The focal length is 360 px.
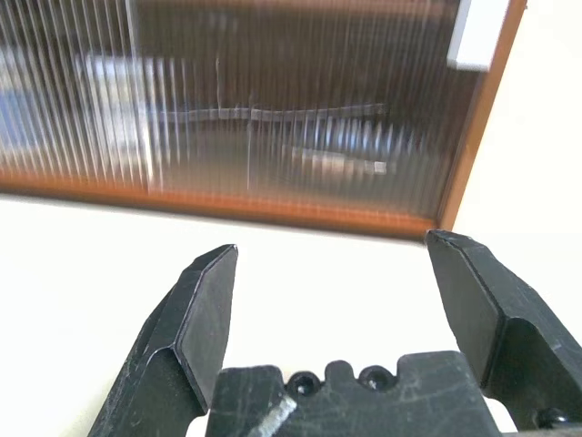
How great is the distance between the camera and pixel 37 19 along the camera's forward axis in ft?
0.859

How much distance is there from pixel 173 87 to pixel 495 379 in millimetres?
279

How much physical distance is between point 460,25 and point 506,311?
0.242 meters

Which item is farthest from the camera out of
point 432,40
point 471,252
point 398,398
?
point 432,40

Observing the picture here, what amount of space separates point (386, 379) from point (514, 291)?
0.032 metres

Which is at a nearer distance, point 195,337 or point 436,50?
point 195,337

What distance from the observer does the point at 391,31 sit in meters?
0.250

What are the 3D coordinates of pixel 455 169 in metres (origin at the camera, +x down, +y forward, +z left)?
(-0.037, 0.284, -0.132)

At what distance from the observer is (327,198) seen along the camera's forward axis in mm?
305

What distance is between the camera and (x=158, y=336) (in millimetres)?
67

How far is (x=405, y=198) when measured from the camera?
0.299 metres

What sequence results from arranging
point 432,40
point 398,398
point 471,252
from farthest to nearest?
point 432,40 > point 471,252 > point 398,398

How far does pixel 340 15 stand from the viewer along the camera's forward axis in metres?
0.249

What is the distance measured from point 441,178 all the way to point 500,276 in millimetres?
232

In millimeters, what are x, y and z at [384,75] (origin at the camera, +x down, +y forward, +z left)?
(-103, 262, -70)

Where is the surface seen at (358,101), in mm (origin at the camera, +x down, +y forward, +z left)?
(-87, 271, -53)

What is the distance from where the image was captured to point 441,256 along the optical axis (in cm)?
9.7

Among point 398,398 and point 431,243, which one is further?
point 431,243

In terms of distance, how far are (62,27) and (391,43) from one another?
241 millimetres

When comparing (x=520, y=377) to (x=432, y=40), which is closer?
(x=520, y=377)

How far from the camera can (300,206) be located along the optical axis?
31.0 cm

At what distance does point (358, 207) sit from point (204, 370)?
248 millimetres

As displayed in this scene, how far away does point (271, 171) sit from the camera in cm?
30.0
